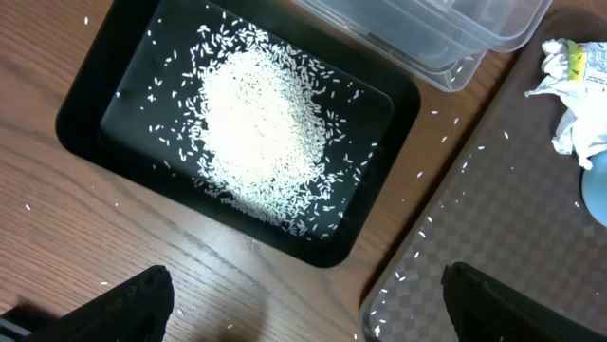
> Pushing it toward the image centre, which direction does the brown tray seen at (506, 222) go: right or left?
Left.
> Sliding the camera sideways to get the black tray seen at (115, 142) out of the shot quickest, which way should it move, left or right?
Right.
